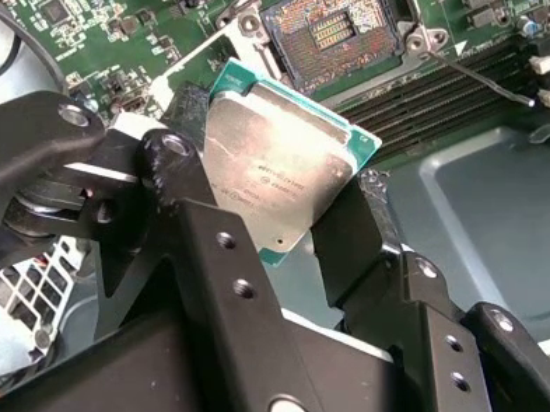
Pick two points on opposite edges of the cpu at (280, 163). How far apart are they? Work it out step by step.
Real size ≈ 4.1 cm
Edges: (208, 101), (329, 205)
Size in pixels = √((329 - 208)² + (205 - 101)²) = 160 px
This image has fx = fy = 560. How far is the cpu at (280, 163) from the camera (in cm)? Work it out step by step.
Distance from the camera = focal length · real size / size in pixels = 560 · 4.1 / 160 = 14.3 cm
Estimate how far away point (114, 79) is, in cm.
29.7
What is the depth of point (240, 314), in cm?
7.6
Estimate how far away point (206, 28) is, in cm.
28.2
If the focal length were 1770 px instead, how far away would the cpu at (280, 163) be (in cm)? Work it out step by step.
Distance from the camera = focal length · real size / size in pixels = 1770 · 4.1 / 160 = 45.4 cm
